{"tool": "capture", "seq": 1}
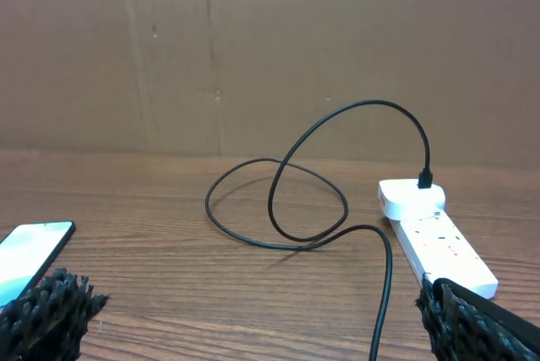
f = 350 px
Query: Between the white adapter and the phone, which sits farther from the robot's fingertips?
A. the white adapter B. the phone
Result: B. the phone
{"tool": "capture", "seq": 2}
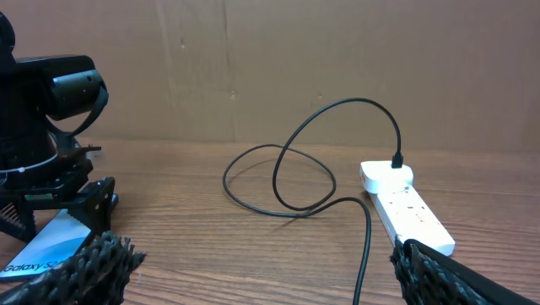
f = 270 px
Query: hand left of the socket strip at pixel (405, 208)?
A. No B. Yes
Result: B. Yes
